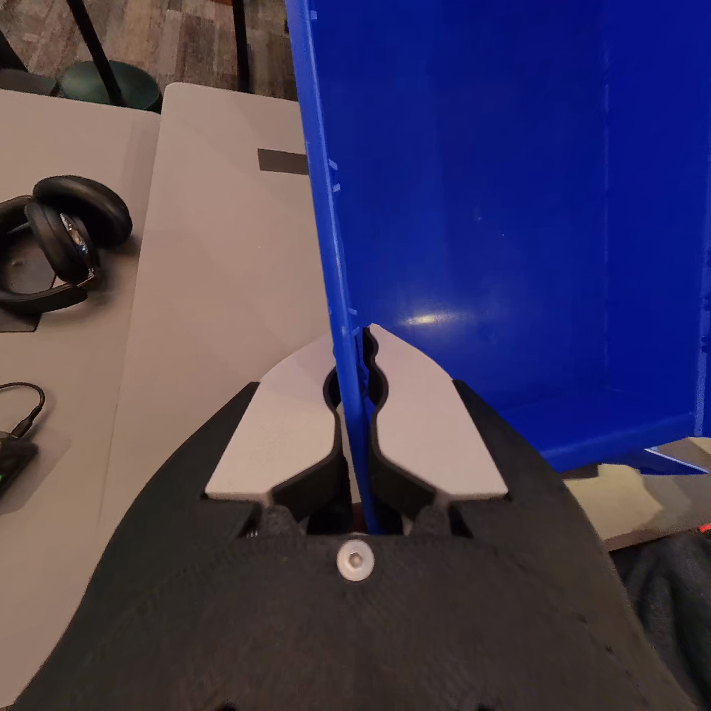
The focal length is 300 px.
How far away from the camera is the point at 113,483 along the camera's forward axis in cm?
27.4

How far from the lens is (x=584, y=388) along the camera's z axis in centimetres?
21.3

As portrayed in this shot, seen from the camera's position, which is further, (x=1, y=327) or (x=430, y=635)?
(x=1, y=327)

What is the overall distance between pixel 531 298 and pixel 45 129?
710 mm

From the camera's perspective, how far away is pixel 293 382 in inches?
3.66

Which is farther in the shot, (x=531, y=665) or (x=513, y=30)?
(x=513, y=30)

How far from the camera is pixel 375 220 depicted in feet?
0.57

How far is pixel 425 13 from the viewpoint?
160mm

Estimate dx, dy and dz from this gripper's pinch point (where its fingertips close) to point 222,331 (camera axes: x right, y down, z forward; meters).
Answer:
(-0.157, -0.017, 0.206)

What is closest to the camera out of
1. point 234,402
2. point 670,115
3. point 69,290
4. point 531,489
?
point 531,489

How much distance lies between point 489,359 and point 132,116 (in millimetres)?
682

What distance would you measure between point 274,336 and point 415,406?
302 mm

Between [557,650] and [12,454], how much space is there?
0.42 m

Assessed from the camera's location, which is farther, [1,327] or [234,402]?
[1,327]

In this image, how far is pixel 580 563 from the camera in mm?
52

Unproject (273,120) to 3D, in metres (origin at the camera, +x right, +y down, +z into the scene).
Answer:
(-0.139, -0.397, 0.504)

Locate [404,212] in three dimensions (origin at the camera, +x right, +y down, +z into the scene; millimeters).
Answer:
(29, -84, 175)

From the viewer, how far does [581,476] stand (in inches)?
15.00

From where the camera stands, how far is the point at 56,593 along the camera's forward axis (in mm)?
270

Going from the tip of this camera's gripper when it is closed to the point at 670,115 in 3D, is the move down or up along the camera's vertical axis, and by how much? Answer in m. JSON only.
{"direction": "up", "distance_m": 0.116}

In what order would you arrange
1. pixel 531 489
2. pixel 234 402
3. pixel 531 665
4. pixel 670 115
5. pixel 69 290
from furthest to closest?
1. pixel 69 290
2. pixel 670 115
3. pixel 234 402
4. pixel 531 489
5. pixel 531 665

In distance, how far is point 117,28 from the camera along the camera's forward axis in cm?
156.2

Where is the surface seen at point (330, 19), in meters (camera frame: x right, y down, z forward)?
(-0.013, -0.173, 0.153)

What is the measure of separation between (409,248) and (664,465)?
1.192ft

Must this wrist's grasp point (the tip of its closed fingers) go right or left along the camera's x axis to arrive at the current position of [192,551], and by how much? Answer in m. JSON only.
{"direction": "left", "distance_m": 0.030}

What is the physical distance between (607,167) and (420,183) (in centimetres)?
12.4

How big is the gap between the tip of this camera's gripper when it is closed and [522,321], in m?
0.12
